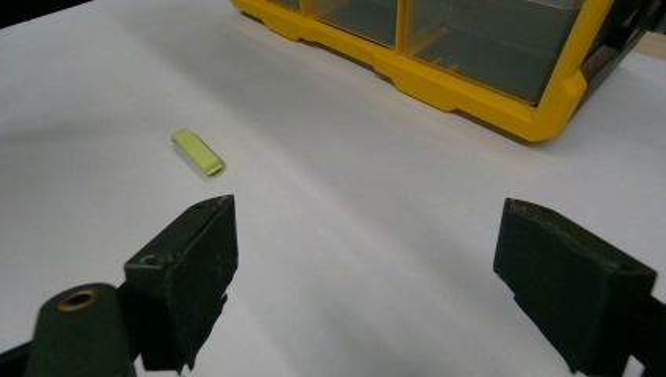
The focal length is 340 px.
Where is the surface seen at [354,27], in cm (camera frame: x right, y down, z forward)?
(2.0, -14.8, 31.3)

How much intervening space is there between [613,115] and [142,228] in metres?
0.350

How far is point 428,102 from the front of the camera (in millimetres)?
281

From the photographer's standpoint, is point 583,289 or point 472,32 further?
point 472,32

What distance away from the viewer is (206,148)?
25.9 cm

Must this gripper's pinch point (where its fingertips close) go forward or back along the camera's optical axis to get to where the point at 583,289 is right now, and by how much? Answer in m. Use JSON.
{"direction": "back", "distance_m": 0.045}

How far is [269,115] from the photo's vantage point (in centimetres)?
29.3

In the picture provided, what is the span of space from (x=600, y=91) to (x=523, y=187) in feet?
0.436

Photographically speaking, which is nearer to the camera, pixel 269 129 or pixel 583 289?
pixel 583 289

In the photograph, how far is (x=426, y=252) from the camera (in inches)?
7.80

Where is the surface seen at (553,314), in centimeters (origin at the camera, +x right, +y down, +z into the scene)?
(4.9, 2.8, 7.5)

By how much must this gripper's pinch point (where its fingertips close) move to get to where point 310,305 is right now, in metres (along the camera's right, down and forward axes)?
(-0.021, 0.057, 0.072)

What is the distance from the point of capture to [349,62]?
13.17 inches

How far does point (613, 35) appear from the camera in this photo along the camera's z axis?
0.224 m

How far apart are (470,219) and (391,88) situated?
14.4cm

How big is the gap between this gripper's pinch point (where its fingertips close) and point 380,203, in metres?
0.113

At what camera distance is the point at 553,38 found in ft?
0.646

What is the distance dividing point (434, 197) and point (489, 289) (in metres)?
0.066

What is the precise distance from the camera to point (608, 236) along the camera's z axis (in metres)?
0.193

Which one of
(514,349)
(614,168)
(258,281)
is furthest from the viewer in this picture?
(614,168)

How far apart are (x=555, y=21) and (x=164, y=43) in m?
0.392

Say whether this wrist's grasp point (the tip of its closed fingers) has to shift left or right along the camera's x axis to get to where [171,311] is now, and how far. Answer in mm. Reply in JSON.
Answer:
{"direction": "left", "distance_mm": 39}

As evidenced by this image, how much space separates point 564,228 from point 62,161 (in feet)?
1.132

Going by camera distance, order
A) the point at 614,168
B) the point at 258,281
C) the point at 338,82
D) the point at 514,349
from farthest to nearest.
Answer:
the point at 338,82 > the point at 614,168 > the point at 258,281 > the point at 514,349

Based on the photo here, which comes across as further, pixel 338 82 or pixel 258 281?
pixel 338 82

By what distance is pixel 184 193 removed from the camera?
24.6 cm

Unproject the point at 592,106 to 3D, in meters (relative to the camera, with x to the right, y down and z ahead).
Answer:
(0.203, -0.064, 0.264)
